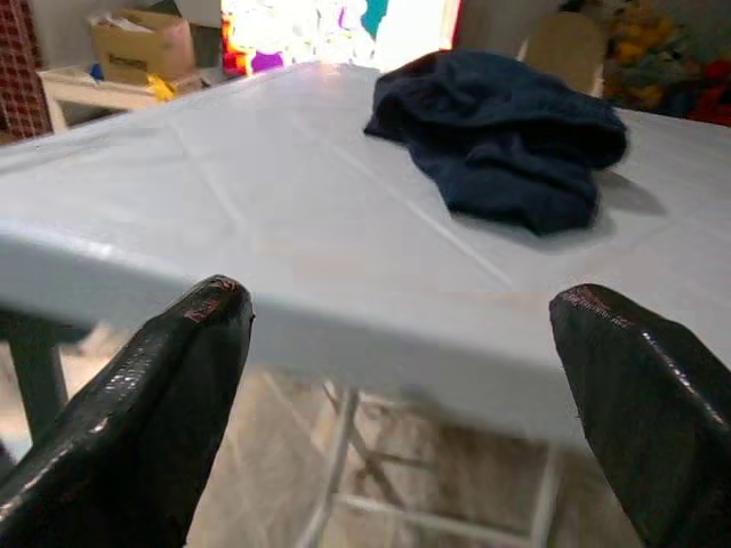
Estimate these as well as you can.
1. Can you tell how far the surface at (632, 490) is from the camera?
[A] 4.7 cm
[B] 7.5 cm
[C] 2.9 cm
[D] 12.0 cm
B
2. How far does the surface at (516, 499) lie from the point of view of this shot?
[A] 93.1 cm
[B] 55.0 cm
A
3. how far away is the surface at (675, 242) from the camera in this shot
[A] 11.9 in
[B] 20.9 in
A
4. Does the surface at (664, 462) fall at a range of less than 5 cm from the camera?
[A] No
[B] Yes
A
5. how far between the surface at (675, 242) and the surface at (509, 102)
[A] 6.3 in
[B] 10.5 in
A
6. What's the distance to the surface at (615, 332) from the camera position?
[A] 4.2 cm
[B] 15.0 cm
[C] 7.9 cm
C
